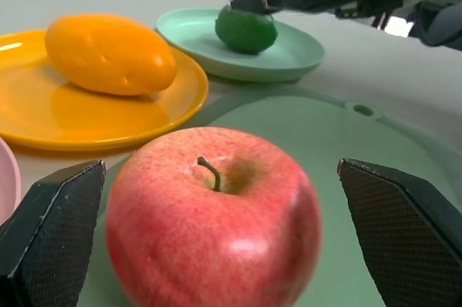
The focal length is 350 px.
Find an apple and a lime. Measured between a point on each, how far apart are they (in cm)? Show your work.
Apple: pixel (214, 220), depth ≈ 10.0 cm
Lime: pixel (248, 33), depth ≈ 35.8 cm
Offset in the image plane ≈ 14.6 cm
Depth offset = 35.8 − 10.0 = 25.8 cm
Distance = √(offset in the image plane² + depth offset²) = √(14.6² + 25.8²) = 29.6 cm
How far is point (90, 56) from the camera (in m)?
0.26
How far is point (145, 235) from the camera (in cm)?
10.2
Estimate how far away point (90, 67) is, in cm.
25.7
